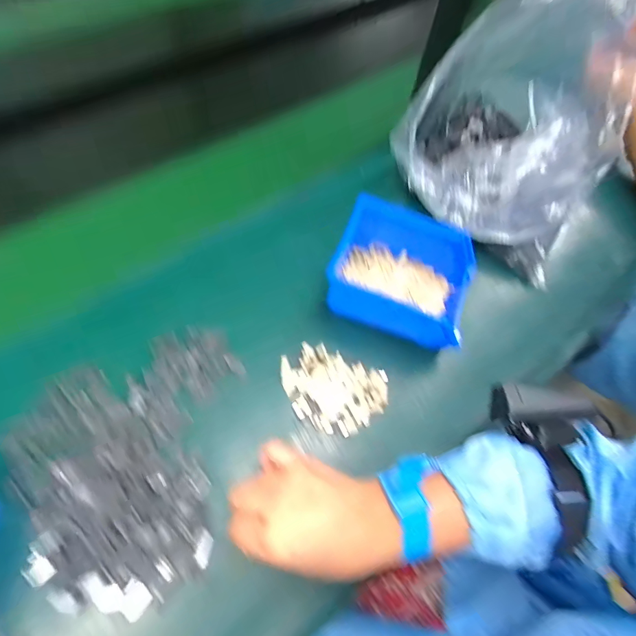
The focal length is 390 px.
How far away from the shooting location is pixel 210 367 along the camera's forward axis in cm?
36.0

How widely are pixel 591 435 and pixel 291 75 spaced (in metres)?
1.211

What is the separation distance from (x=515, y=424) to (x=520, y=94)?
440 millimetres

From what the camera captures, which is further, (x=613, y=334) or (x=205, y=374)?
(x=613, y=334)

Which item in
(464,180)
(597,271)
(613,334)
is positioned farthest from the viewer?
(613,334)

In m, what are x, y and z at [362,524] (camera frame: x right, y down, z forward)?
(0.030, 0.140, 0.263)

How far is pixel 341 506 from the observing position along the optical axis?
0.877ft

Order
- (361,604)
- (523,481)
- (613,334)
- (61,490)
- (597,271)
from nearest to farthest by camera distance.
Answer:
(523,481) < (61,490) < (361,604) < (597,271) < (613,334)

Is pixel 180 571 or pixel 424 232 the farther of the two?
pixel 424 232

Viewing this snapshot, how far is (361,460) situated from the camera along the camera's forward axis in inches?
13.61

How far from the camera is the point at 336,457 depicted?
0.345 m

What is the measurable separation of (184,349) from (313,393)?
0.128 meters

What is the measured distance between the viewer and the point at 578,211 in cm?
52.4

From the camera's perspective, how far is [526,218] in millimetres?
429

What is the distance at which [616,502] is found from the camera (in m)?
0.252

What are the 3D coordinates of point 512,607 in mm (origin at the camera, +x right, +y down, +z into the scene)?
(164, 243, 326)

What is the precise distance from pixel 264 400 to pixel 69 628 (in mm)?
206

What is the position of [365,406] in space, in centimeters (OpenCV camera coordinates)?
(4.4, 8.3, 36.4)

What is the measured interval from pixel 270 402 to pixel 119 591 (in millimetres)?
173

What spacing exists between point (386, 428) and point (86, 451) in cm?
25.5

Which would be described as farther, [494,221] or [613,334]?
[613,334]

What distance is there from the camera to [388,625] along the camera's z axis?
33.9 cm

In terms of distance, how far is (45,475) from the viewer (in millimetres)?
304
